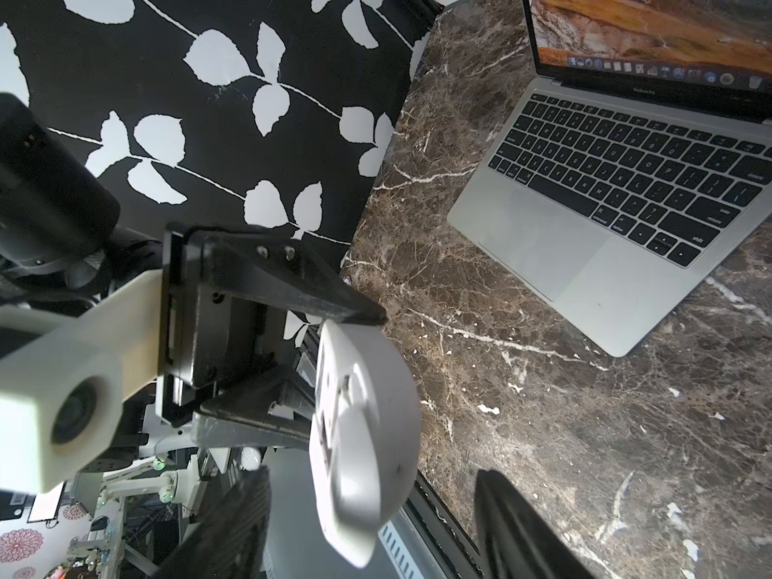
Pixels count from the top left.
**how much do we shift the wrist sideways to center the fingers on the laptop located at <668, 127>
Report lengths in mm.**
293 mm right

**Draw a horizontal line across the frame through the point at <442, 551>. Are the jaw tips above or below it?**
above

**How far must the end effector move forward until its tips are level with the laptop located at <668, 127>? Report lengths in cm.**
29.4 cm

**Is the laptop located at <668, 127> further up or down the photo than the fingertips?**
up

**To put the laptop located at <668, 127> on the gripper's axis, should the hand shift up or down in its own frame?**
up

